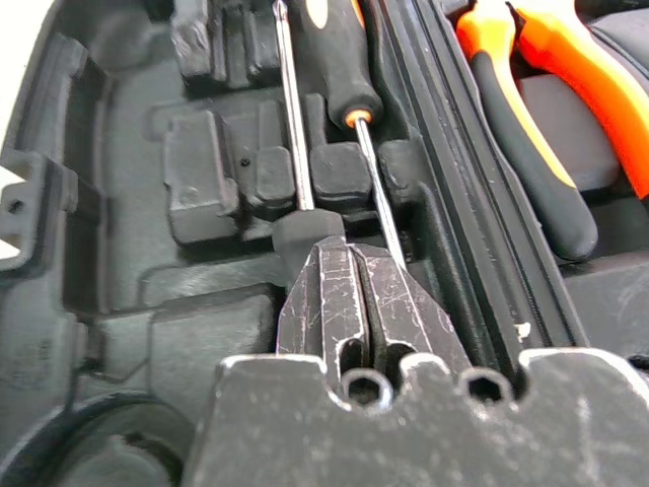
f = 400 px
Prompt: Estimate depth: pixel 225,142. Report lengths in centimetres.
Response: Roughly 14.0 cm

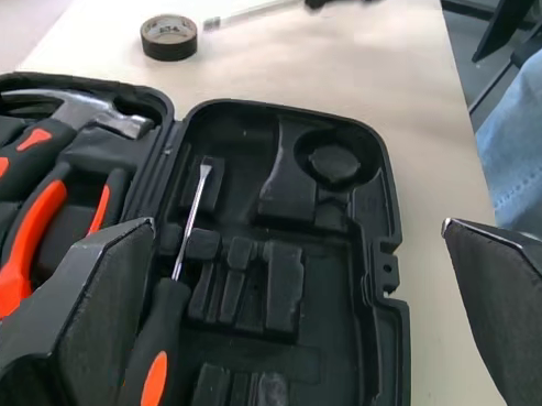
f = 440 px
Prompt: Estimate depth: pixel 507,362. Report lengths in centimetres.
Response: Roughly 7.8 cm

